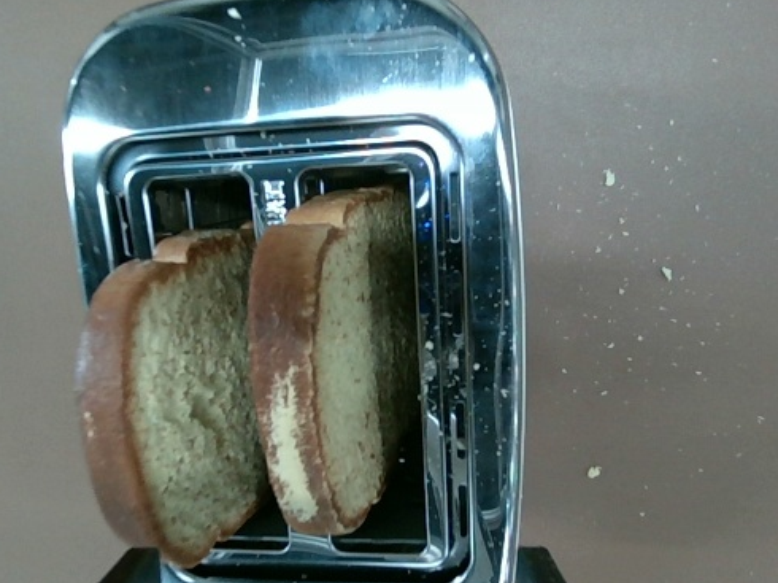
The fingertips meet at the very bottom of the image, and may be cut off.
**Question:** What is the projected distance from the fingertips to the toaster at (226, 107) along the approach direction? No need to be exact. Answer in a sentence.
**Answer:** The fingertips would draw even with the toaster at (226, 107) after a forward move of 4 cm.

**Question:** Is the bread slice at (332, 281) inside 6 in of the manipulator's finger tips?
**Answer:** yes

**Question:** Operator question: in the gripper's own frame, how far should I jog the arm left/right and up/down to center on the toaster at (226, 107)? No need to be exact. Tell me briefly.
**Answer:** It's 4 cm to the left and 13 cm up.

